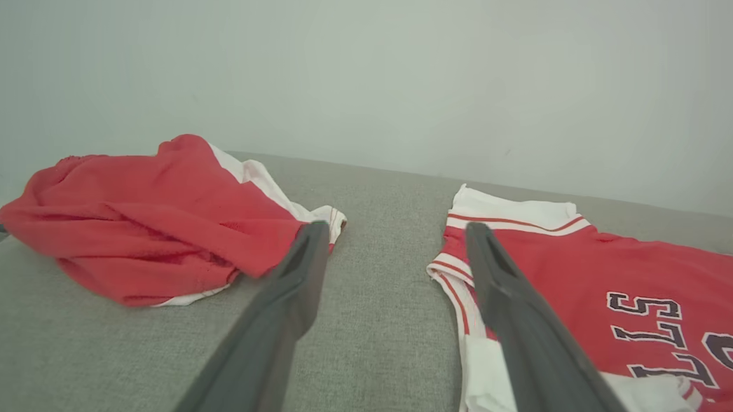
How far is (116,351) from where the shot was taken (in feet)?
0.675

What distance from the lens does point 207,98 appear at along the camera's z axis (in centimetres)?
62.6

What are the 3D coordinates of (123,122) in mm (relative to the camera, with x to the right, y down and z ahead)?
(-453, -156, 652)

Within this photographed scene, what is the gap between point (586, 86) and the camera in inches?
23.06

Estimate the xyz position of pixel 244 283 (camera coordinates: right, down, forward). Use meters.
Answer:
(-0.091, 0.058, 0.254)

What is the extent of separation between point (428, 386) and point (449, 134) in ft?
1.685

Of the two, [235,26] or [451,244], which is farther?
[235,26]

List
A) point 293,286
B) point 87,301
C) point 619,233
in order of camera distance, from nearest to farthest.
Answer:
point 293,286 < point 87,301 < point 619,233

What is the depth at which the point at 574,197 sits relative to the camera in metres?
0.467

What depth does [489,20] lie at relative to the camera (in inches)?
21.68

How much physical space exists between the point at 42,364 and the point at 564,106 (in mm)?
739

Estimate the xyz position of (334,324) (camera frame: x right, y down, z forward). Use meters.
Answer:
(-0.022, 0.081, 0.231)

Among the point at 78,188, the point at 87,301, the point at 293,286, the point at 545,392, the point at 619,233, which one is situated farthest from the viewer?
the point at 619,233

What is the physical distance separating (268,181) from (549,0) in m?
0.535

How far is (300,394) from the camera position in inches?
7.52

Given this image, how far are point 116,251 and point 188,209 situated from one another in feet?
0.306

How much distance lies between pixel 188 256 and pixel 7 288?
0.142 m

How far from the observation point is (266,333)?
0.071 m

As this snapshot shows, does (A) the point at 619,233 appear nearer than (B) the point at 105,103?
Yes

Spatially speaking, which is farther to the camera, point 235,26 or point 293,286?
point 235,26

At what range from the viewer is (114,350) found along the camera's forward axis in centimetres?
20.6

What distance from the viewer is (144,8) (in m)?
0.566

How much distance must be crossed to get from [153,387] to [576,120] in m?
0.714
